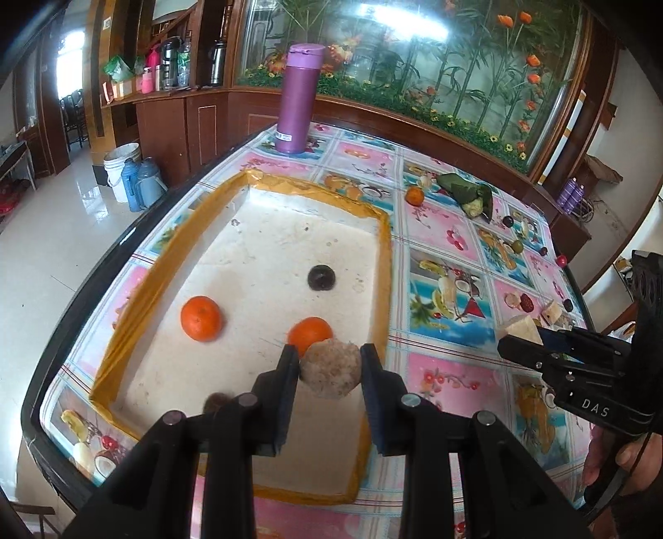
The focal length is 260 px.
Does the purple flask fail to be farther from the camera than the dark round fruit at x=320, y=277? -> no
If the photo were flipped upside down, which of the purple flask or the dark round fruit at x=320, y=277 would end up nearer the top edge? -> the dark round fruit
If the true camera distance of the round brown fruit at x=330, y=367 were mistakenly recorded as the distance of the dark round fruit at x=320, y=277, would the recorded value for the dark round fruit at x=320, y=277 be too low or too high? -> too low
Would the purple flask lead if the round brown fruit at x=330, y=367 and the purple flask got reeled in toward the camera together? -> no
